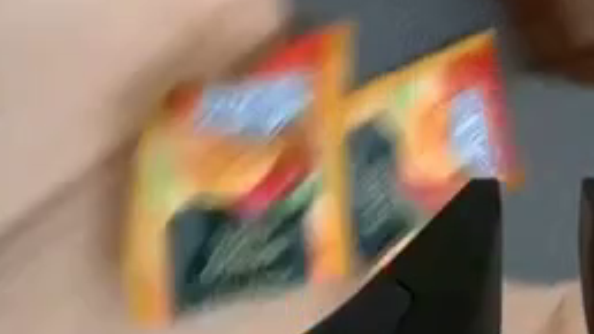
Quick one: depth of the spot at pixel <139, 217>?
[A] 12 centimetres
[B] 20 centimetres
[B]

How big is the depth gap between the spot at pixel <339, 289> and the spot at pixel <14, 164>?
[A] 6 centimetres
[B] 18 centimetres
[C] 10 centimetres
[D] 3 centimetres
[A]

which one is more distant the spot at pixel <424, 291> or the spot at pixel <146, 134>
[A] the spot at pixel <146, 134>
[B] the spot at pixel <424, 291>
[A]

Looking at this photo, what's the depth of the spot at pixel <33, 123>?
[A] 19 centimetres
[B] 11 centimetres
[A]

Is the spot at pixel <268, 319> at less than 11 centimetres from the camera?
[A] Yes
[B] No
[B]

